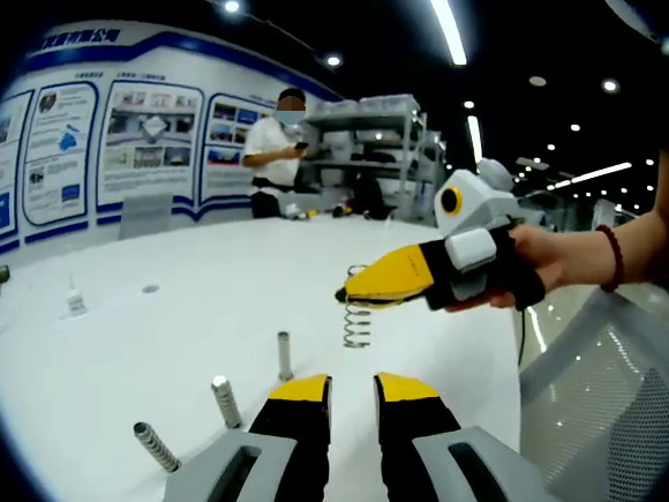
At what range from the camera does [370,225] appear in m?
1.40

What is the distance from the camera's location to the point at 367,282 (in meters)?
0.13

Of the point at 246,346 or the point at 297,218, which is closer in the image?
the point at 246,346

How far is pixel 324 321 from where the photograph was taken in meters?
0.36

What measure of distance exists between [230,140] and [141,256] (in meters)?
2.00

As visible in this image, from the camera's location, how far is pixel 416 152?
303.7 centimetres

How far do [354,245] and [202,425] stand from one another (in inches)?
29.59

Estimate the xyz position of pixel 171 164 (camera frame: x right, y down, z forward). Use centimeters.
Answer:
(-143.6, -76.5, 169.9)

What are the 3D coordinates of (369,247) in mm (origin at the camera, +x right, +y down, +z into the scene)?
(122, -12, 846)

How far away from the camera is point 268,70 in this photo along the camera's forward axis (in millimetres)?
2159

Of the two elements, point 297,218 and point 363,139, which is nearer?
point 297,218

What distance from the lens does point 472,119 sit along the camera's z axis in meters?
3.65

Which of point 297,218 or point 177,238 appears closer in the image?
point 177,238

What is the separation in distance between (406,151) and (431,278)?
2.26 meters

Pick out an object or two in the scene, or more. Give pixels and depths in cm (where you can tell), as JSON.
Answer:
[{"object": "bare pin", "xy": [285, 354], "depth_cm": 22.2}, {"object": "spring", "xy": [358, 320]}]

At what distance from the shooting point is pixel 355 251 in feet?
2.58

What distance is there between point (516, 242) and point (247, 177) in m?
2.66

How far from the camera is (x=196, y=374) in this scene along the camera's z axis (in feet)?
0.70
